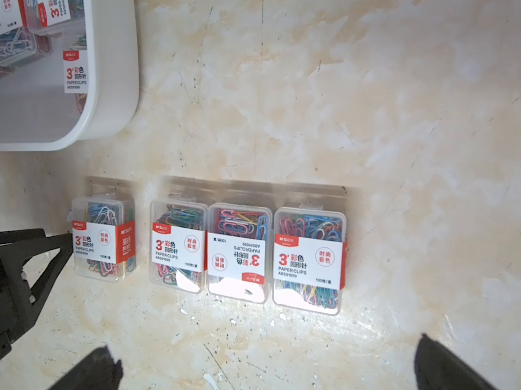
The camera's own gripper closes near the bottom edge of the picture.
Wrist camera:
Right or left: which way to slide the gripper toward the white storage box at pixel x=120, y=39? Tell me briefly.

From what I can see, left.

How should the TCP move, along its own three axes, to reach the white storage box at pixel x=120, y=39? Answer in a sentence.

Go 11.3 cm left, 7.6 cm up and 19.6 cm forward.

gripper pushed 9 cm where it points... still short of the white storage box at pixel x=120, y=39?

Yes.

